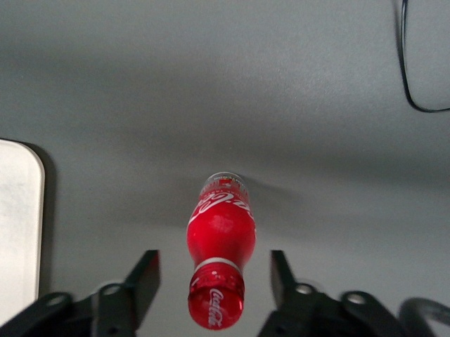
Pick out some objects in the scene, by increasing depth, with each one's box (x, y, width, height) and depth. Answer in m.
1. red coca-cola bottle: [187, 173, 69, 157]; 0.171 m
2. thin black cable: [399, 0, 51, 113]; 0.272 m
3. white rectangular board: [0, 140, 44, 185]; 0.300 m

